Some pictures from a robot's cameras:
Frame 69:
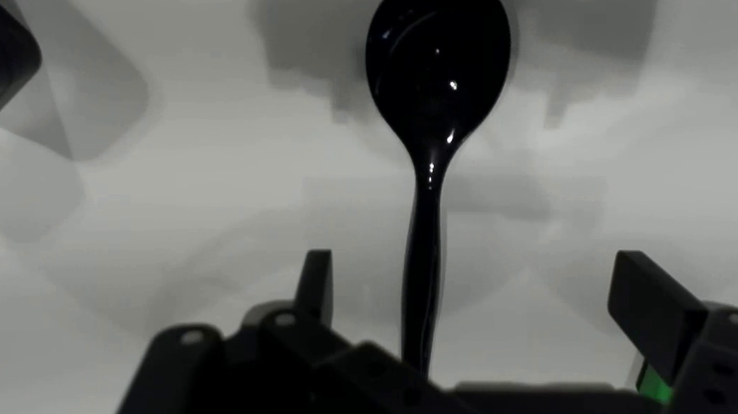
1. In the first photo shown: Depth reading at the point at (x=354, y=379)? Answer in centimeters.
8.8
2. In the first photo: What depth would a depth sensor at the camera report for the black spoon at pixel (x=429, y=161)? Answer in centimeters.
22.5
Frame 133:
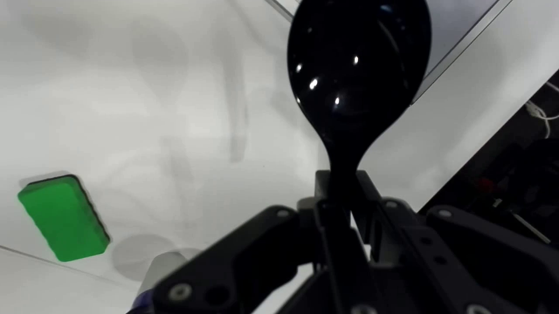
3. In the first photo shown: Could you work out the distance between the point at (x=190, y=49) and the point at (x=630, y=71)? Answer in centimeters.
18.6
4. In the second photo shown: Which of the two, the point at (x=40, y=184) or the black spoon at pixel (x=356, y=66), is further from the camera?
point at (x=40, y=184)
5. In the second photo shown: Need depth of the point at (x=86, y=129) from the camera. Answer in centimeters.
33.2
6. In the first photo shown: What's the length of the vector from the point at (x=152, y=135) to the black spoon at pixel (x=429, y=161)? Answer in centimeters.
12.8
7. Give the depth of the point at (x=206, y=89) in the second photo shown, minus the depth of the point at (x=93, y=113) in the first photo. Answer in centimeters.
9.7
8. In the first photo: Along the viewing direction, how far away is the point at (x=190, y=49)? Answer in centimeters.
22.2
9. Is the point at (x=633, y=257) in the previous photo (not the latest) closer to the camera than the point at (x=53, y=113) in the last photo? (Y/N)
Y
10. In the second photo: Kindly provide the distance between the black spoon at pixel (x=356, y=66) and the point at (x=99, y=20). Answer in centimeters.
26.2
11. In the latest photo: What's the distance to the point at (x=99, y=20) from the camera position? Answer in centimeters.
29.1
